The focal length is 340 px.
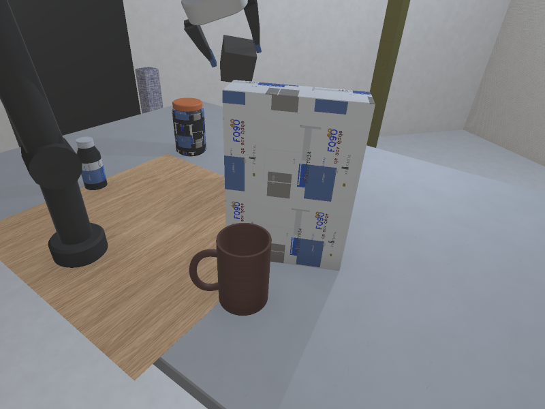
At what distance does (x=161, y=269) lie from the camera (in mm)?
524

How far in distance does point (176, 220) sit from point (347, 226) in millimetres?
323

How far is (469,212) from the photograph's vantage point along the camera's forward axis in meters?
0.714

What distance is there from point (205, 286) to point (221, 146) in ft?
1.830

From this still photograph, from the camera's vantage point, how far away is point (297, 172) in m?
0.459

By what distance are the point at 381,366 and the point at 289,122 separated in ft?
1.043

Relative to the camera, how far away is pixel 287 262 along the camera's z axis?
0.547 m

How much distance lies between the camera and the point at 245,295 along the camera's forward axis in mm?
437

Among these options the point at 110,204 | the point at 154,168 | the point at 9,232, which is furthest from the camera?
the point at 154,168

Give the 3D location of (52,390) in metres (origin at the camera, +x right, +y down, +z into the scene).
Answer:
(-0.787, 0.665, 1.208)

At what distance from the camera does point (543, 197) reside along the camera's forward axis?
78.7 centimetres

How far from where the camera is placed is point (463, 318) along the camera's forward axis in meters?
0.474

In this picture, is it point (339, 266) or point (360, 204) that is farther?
point (360, 204)

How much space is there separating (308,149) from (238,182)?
0.112 m

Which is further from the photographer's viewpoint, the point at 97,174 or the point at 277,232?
the point at 97,174

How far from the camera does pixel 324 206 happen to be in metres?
0.482

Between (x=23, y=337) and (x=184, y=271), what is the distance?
4.275 feet

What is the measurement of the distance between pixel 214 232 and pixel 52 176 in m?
0.264

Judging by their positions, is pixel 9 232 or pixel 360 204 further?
pixel 360 204

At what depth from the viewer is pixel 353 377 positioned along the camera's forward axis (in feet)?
1.286

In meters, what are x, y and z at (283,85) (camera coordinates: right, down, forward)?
(0.015, -0.158, 0.449)

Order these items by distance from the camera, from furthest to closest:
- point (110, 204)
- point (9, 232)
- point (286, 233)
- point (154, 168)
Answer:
point (154, 168), point (110, 204), point (9, 232), point (286, 233)

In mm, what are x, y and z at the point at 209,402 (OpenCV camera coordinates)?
(-69, 217, 370)
